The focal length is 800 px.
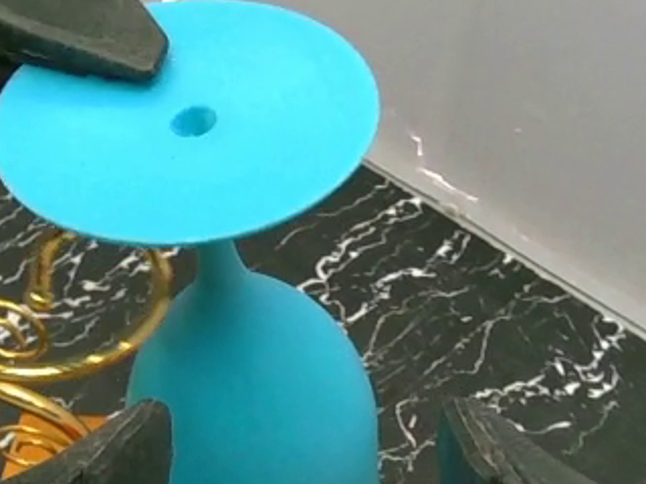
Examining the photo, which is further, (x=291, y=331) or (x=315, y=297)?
(x=315, y=297)

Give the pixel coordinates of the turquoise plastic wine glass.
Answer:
(255, 440)

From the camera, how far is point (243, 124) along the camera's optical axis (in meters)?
0.157

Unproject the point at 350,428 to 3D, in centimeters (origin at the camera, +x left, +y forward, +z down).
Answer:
(-0.8, 21.7, 5.2)

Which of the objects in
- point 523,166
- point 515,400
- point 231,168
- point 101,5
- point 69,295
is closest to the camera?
point 231,168

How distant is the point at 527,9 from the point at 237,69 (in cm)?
50.8

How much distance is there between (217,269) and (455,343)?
44.7 cm

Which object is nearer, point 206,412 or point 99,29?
point 99,29

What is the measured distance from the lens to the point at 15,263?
656 millimetres

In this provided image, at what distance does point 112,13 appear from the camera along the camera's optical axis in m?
0.171

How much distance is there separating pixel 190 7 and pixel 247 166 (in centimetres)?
5.2

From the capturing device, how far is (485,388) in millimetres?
586

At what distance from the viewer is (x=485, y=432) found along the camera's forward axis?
0.384 feet

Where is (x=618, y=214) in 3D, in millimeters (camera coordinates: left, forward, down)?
(-239, 638, -22)

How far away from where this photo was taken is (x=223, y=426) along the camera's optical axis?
0.647ft

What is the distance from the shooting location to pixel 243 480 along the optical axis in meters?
0.202

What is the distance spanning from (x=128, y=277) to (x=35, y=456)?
0.183 meters

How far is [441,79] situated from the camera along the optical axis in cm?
71.1
